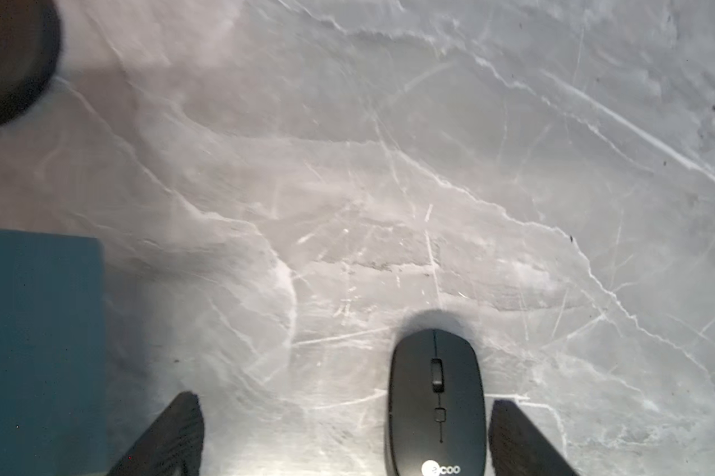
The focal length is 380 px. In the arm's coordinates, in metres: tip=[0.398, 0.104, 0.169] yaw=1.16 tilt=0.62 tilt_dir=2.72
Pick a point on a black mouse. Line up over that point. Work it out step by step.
Black mouse: pixel (436, 421)
Spot straight below the gripper: (362, 330)
Gap right in the image ≈ 0.043 m
Gap up in the image ≈ -0.043 m
Image right, in the arm's axes = (cos(yaw), sin(yaw)) = (cos(1.16), sin(1.16)) = (0.399, 0.917)
Image up, in the arm's axes = (-sin(yaw), cos(yaw)) = (-0.917, 0.399)
Move = gap right · image right + gap up · image up = 0.043 · (0.399, 0.917) + (-0.043) · (-0.917, 0.399) = (0.057, 0.022) m
New position = tip + move = (0.398, 0.104) + (0.057, 0.022) = (0.455, 0.126) m
Length of the move = √(0.057² + 0.022²) = 0.061 m
Already lined up (within 0.02 m)? 0.061 ≥ 0.02, so no
